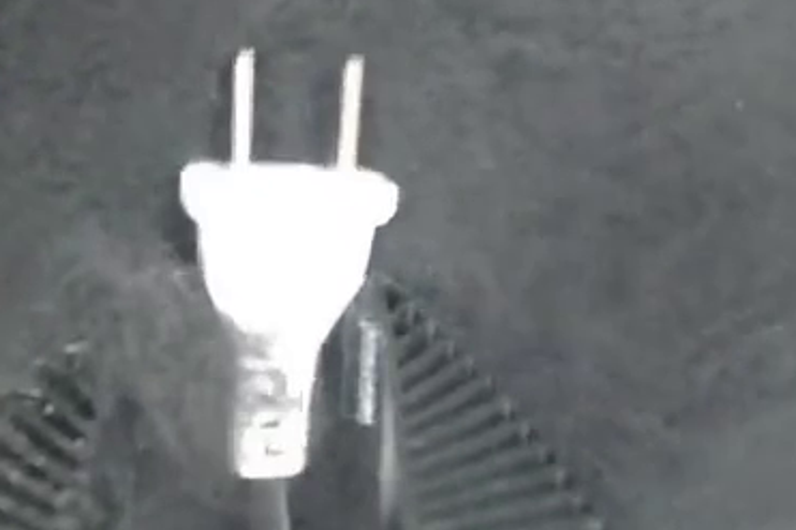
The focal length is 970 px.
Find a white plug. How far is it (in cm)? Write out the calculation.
Pixel: (284, 228)
Edges: (205, 275), (371, 242)
Size in pixels = sqrt((371 - 205)**2 + (275 - 242)**2) = 169 px
True size ~ 2.1 cm
Distance = focal length * true size / size in pixels = 970 * 2.1 / 169 = 12.1 cm
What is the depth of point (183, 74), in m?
0.12
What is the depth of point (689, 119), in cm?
12.7
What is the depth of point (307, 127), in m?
0.12
